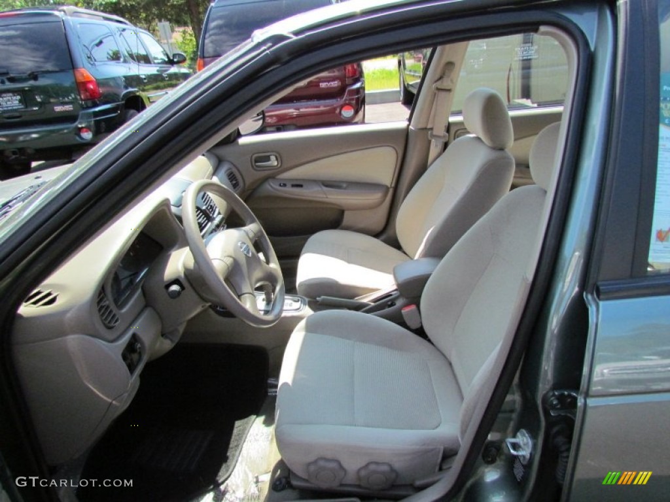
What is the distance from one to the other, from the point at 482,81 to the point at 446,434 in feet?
7.97

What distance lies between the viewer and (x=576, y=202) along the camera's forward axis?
88 cm

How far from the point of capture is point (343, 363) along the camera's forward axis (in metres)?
1.62

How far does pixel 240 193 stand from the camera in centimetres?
305

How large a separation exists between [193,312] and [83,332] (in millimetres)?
486

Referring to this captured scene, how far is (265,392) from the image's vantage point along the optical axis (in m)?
2.06

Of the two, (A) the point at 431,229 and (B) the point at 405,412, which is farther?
(A) the point at 431,229

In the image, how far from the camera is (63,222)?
0.94 m

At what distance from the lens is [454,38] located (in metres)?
0.92

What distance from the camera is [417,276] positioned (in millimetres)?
1947

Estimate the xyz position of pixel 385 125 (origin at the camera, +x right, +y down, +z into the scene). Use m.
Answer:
(0.31, -0.77, 3.07)

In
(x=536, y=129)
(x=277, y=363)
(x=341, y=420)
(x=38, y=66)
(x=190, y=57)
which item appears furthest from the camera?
(x=190, y=57)

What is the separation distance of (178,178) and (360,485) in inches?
63.0

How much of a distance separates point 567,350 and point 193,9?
17.1 m

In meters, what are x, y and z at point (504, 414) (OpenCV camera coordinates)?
(0.36, 0.35, 1.05)

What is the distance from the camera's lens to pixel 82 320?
4.08ft

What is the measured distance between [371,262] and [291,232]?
77 cm

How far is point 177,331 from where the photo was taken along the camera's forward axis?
69.8 inches

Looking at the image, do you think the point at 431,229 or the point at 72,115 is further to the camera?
the point at 72,115

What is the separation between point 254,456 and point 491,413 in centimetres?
103

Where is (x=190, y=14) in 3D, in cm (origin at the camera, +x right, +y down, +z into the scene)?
(-463, -758, 1592)

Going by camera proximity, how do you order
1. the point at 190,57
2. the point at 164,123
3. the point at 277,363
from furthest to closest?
the point at 190,57 → the point at 277,363 → the point at 164,123

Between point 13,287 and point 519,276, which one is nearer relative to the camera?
point 13,287
